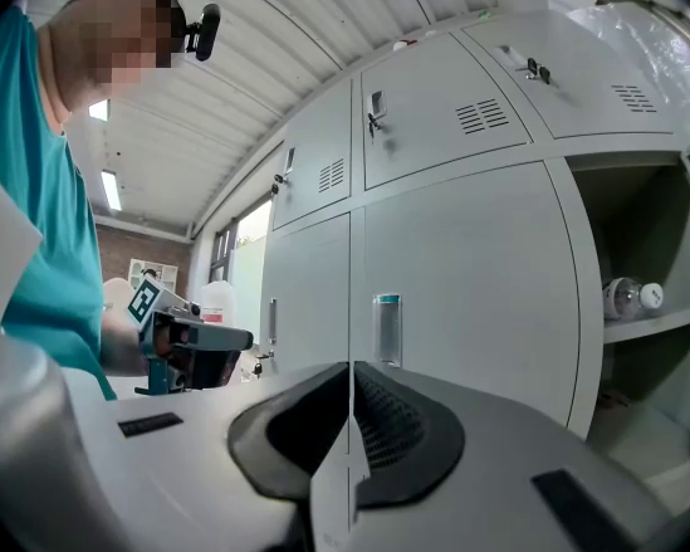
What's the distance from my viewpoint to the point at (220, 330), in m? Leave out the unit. 0.208
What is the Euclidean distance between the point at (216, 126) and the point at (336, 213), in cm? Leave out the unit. 222.0
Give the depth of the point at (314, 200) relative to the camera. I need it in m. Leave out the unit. 0.388
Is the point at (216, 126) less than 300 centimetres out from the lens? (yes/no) yes
